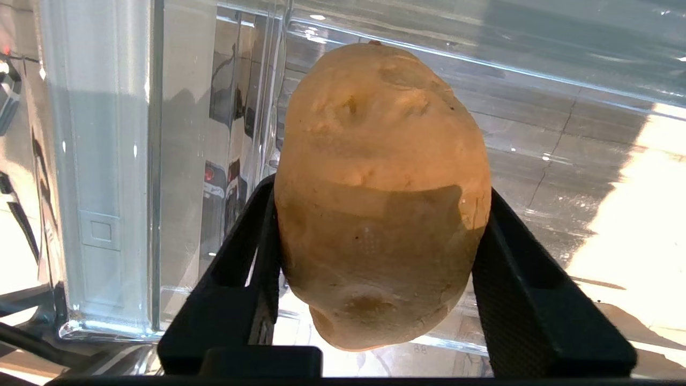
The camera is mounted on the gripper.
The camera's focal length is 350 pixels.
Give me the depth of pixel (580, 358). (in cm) Pixel (580, 358) sits about 6.2 cm away.
